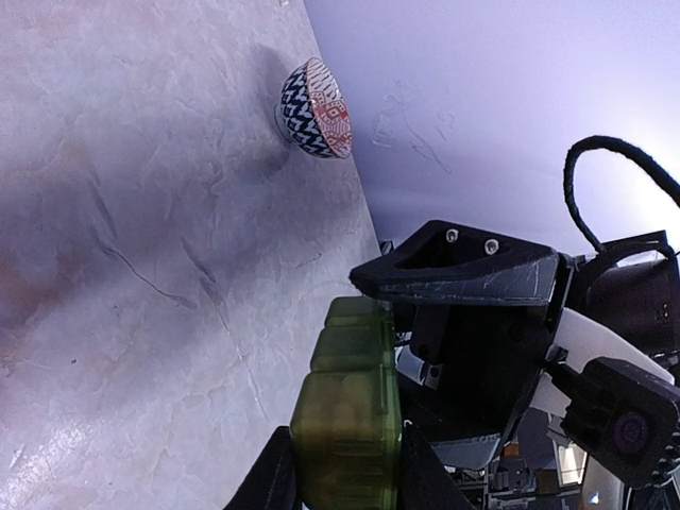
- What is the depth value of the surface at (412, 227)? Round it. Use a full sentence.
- The surface at (412, 227) sits 72 cm from the camera.
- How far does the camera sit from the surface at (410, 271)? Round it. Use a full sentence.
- In camera coordinates, the surface at (410, 271) has a depth of 12 cm.
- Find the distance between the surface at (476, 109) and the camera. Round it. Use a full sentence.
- Looking through the camera, the surface at (476, 109) is about 60 cm away.
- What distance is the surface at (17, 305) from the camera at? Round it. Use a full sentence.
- The surface at (17, 305) sits 12 cm from the camera.
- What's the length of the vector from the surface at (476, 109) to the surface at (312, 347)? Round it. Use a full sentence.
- Measured point to point, the surface at (476, 109) and the surface at (312, 347) are 50 cm apart.
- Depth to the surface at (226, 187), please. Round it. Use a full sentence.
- The surface at (226, 187) appears at a camera distance of 28 cm.
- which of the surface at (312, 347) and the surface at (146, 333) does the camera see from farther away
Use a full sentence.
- Depth comparison of the surface at (312, 347) and the surface at (146, 333): the farther is the surface at (312, 347).
